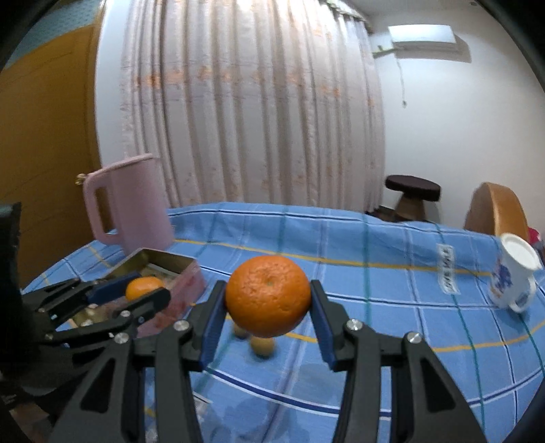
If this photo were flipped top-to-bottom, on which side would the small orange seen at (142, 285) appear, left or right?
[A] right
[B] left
B
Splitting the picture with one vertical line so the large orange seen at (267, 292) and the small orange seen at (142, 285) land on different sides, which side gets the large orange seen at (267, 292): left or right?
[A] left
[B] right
B
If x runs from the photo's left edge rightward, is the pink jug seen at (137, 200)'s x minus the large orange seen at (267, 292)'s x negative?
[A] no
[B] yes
B
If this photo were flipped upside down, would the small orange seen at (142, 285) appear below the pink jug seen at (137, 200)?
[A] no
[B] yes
A
